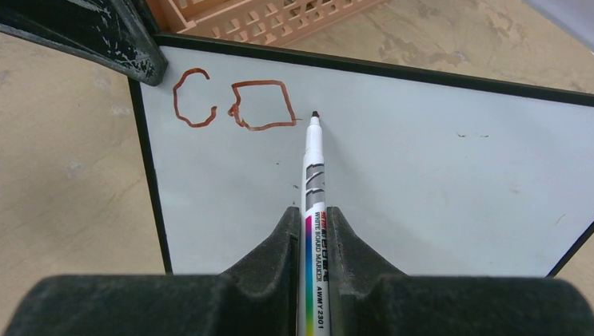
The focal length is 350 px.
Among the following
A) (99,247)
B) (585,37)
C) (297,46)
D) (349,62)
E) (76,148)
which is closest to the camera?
(349,62)

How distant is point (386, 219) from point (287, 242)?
0.142 metres

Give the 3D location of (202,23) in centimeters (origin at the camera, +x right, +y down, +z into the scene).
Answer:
(-7.7, -11.9, 29.3)

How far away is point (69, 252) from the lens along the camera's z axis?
31.2cm

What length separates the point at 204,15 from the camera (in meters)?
0.392

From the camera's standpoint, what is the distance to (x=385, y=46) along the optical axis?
408 mm

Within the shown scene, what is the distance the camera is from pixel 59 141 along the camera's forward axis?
342mm

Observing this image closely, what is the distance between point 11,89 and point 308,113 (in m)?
0.333

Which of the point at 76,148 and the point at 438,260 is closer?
the point at 438,260

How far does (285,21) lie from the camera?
0.357 meters

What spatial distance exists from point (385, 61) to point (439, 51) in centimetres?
7.2

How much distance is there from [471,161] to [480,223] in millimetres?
52

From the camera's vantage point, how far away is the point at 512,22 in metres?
0.438

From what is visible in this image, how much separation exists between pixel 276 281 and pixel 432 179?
0.160 meters

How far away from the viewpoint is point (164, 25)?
0.351 metres

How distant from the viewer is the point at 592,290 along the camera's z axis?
0.338 metres

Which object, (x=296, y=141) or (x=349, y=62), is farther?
(x=296, y=141)

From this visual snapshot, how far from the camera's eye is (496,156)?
193 millimetres

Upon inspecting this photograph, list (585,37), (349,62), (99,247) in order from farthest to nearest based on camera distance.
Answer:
(585,37) → (99,247) → (349,62)

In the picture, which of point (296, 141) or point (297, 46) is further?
point (297, 46)

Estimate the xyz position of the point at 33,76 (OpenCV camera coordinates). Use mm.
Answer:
(-262, -91, 361)

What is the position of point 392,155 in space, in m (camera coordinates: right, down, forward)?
(0.055, -0.007, 0.198)

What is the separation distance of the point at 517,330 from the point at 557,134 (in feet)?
0.658
